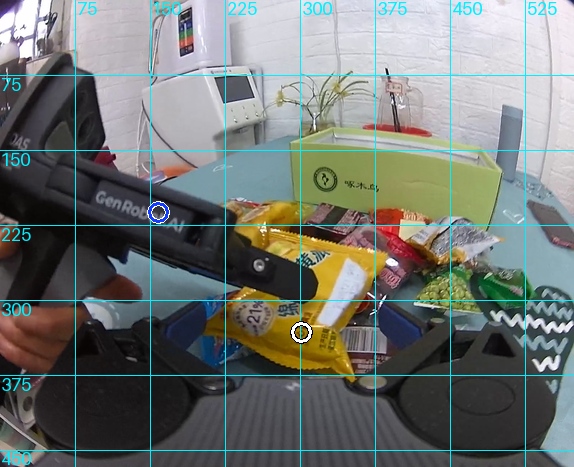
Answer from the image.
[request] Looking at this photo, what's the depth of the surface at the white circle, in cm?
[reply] 13.0 centimetres
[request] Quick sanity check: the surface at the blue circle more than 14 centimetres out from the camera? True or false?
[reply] False
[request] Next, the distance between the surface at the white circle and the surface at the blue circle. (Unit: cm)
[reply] 9.0 centimetres
